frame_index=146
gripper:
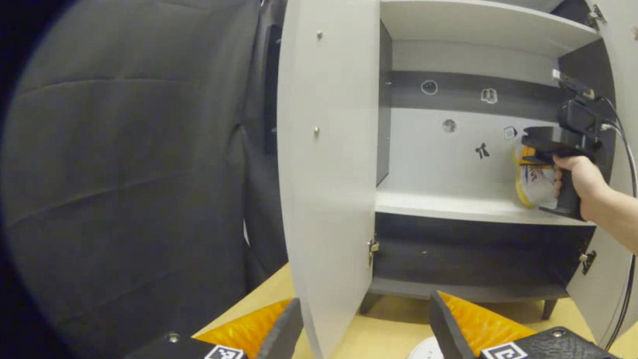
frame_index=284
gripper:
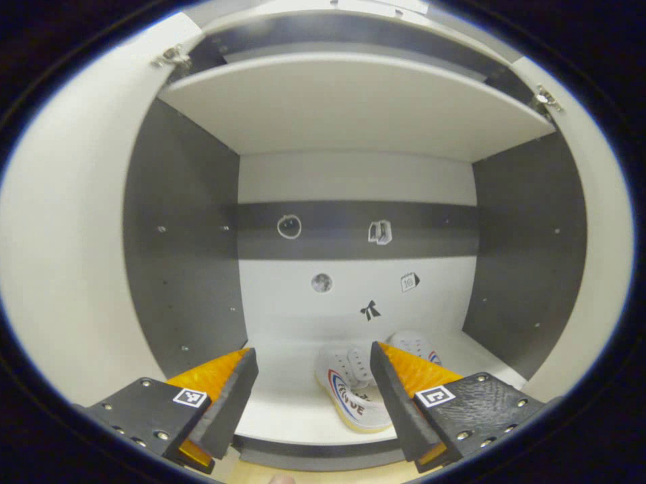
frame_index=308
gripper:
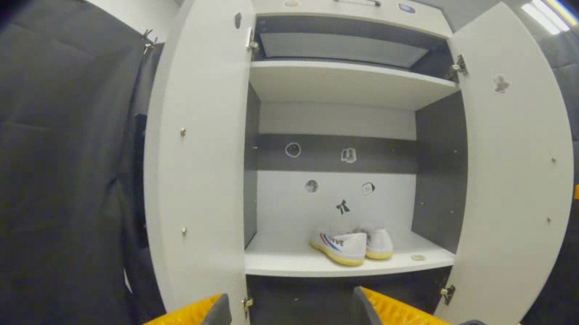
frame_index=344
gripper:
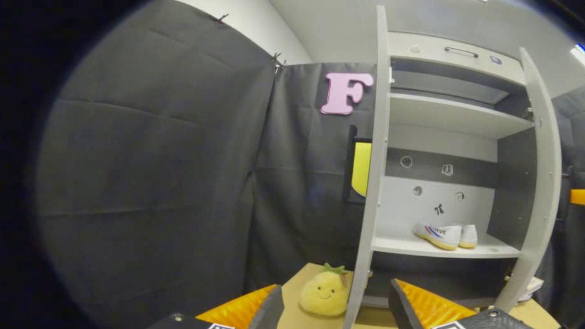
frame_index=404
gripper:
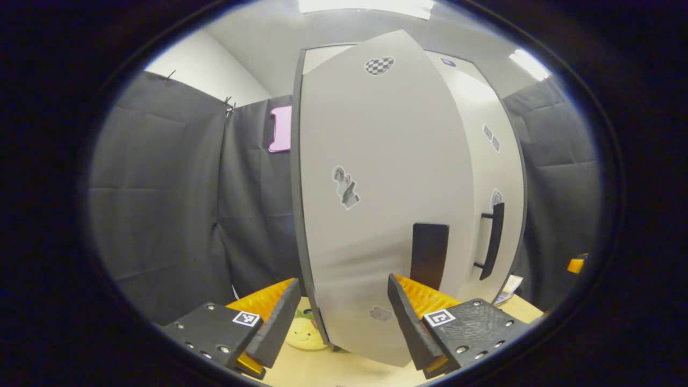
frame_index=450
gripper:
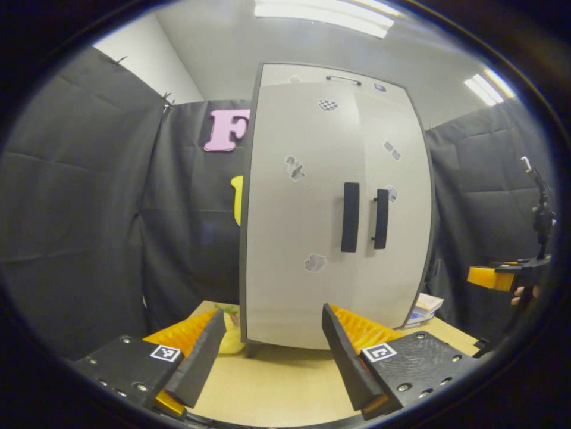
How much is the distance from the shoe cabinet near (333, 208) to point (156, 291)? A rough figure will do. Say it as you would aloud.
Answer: one hundred eleven centimetres
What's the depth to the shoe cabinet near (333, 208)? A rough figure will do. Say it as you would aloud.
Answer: forty-two centimetres
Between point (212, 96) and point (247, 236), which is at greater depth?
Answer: point (212, 96)
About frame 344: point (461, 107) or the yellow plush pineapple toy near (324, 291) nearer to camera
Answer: point (461, 107)
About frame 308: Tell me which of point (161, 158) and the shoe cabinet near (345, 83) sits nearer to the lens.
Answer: point (161, 158)
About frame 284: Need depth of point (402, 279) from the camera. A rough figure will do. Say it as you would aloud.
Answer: thirty-nine centimetres
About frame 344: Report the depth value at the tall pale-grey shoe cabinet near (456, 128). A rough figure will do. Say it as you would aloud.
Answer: fifty-nine centimetres
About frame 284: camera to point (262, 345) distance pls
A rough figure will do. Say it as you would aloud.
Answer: forty centimetres
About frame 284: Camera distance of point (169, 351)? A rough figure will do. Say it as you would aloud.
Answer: seventeen centimetres
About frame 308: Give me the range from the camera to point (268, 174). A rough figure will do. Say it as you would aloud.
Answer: sixty-nine centimetres
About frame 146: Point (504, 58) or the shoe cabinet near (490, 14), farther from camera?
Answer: point (504, 58)
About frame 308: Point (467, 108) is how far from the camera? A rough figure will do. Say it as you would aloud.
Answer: forty-three centimetres
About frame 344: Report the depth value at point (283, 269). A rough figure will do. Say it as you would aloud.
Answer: one hundred ten centimetres
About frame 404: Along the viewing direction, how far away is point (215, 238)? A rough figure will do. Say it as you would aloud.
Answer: seventy-four centimetres
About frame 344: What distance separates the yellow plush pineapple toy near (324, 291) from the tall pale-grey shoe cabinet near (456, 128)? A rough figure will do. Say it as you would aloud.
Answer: eighty-eight centimetres
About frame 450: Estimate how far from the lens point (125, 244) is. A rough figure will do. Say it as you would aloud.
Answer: seventy-one centimetres
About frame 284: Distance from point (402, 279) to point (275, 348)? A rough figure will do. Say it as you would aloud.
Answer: thirty-one centimetres
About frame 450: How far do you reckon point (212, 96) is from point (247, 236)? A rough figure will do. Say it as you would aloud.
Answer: three hundred twenty-eight centimetres
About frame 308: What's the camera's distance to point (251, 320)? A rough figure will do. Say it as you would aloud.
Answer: forty-seven centimetres
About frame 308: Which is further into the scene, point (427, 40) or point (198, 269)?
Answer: point (427, 40)
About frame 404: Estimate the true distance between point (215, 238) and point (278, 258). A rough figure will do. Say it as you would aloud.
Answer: forty centimetres
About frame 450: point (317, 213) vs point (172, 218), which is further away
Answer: point (172, 218)
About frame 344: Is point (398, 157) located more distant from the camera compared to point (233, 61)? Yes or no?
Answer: no
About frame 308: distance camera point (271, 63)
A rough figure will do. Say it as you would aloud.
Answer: forty-six centimetres
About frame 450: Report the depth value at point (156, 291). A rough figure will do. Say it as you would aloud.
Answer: eighty-five centimetres
